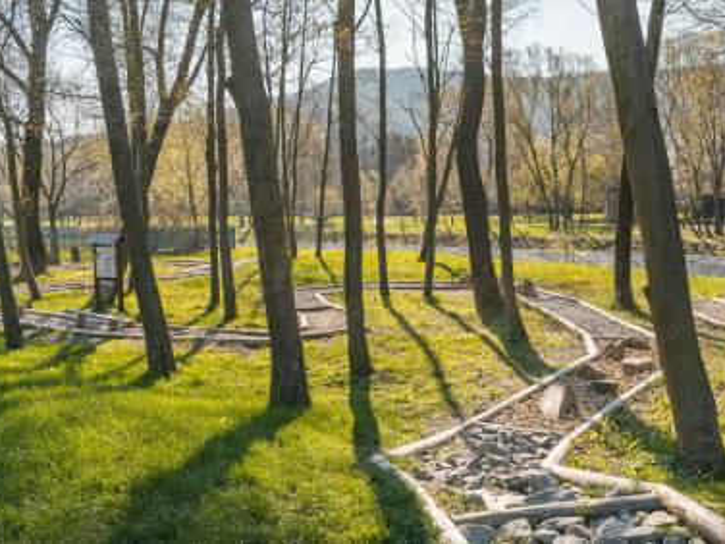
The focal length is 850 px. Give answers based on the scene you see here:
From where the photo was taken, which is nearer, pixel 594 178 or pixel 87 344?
pixel 87 344

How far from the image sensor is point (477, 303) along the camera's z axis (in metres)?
14.7

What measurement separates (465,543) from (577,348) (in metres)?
7.90

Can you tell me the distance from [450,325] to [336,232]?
1909 inches

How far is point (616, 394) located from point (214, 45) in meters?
7.89

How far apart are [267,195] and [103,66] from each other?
2.88 meters

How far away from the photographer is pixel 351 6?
31.8ft

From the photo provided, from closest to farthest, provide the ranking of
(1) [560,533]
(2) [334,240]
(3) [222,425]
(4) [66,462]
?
1. (1) [560,533]
2. (4) [66,462]
3. (3) [222,425]
4. (2) [334,240]

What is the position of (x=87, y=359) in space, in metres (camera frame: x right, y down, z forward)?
(-3.42, 1.10, 11.02)

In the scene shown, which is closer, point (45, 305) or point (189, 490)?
point (189, 490)

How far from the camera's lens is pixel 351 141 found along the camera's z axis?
9.89 metres

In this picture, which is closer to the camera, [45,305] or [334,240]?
[45,305]

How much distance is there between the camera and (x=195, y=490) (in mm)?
4983

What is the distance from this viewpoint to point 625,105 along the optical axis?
5.38 m

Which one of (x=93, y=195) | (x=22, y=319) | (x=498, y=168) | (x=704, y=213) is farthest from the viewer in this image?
(x=93, y=195)

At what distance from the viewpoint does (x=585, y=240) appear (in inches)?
1673

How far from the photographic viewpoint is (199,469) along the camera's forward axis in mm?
5381

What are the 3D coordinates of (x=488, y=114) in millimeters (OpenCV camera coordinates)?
(6399, -7958, 42406)

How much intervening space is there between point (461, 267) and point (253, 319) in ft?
38.3

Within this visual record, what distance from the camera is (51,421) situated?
6.13 meters

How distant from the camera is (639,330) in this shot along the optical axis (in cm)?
1283

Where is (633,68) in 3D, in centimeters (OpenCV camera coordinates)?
(174, -131, 529)

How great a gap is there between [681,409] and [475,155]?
28.5 feet
